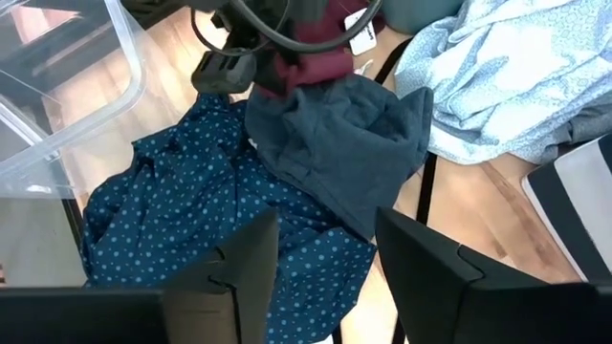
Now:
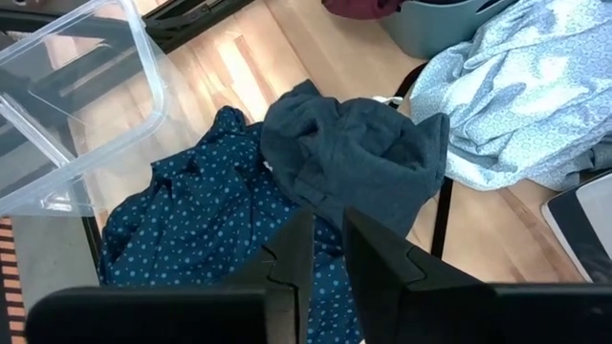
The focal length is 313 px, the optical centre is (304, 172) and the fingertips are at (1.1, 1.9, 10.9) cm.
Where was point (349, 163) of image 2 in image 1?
[332, 137]
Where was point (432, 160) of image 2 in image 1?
[415, 132]
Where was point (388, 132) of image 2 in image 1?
[372, 107]
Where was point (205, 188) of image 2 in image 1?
[188, 166]
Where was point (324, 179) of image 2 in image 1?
[308, 154]
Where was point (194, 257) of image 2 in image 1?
[179, 235]
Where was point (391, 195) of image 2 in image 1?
[374, 168]
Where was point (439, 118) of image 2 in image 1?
[423, 92]
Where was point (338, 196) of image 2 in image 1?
[322, 171]
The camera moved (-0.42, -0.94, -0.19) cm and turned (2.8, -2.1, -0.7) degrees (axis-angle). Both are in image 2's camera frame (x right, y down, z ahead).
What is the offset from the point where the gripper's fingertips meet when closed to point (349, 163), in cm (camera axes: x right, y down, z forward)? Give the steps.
In image 1: (332, 137)
Lens distortion: small
Corrected for the turn = (332, 137) rotated by (-2.8, 2.1, 0.7) degrees = (344, 153)
Shift in y = 153 - 163 = -10 px
Pixels from centre = 153 - 172 = -19 px
Depth = (focal length * move down - pixels from centre * move ahead) / shift = (313 * (-0.94) - (-19) * (-0.19)) / (-10) = (-294.22 - 3.61) / (-10) = -297.83 / (-10) = 29.8 cm
Right of the camera = (x - centre x) * depth / focal length = (349 - 304) * 29.8 / 313 = 4.3 cm
Down from the camera = (y - centre y) * depth / focal length = (163 - 172) * 29.8 / 313 = -0.9 cm
From the fingertips = (right, down, depth) - fingertips = (4.3, -0.9, 29.8) - (1.1, 1.9, 10.9) = (3.2, -2.8, 18.9) cm
If I closed now, would that point be between the fingertips? no
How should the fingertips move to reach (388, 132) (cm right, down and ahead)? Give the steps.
In image 1: (372, 107)
Lens distortion: small
Corrected for the turn = (372, 107) rotated by (-2.8, 2.1, 0.7) degrees = (384, 123)
Shift in y = 123 - 132 = -9 px, too small to triangulate
Depth: about 34.0 cm
Right of the camera = (x - centre x) * depth / focal length = (388 - 304) * 34.0 / 313 = 9.1 cm
Down from the camera = (y - centre y) * depth / focal length = (132 - 172) * 34.0 / 313 = -4.3 cm
From the fingertips = (right, down, depth) - fingertips = (9.1, -4.3, 34.0) - (1.1, 1.9, 10.9) = (8.0, -6.2, 23.1) cm
If I closed now, would that point be between the fingertips? no
